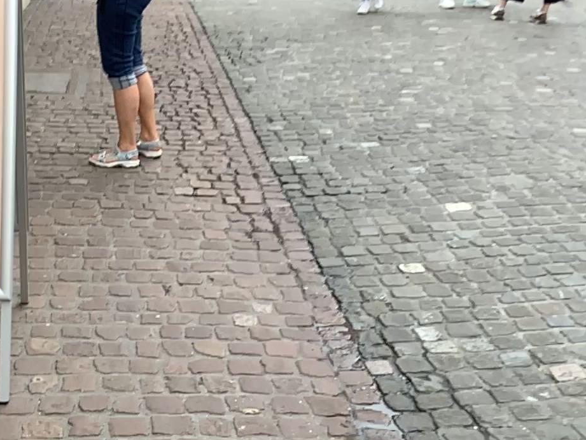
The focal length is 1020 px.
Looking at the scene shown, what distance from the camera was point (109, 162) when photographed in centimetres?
487

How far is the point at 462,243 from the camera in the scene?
4092mm

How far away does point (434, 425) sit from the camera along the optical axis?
282cm

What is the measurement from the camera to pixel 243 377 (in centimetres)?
299

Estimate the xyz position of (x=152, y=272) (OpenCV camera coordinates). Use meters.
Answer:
(-0.51, 0.19, 3.67)

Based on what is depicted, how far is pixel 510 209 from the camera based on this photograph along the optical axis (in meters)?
4.46

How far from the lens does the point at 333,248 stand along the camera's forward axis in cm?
403

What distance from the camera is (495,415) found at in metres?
2.87

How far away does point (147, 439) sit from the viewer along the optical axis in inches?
103

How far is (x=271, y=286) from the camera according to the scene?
3.64 metres
